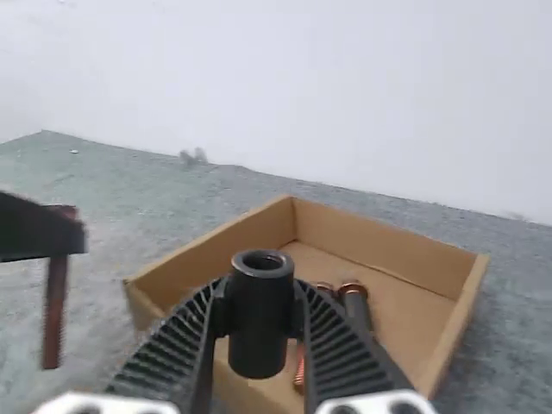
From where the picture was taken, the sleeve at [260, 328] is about 0.109 m away.
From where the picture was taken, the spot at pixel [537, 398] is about 0.190 m away.
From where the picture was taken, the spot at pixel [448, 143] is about 0.361 m away.
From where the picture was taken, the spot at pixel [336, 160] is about 0.417 m away.
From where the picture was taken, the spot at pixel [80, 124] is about 0.578 m away.
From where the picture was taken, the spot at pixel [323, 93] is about 0.394 m away.
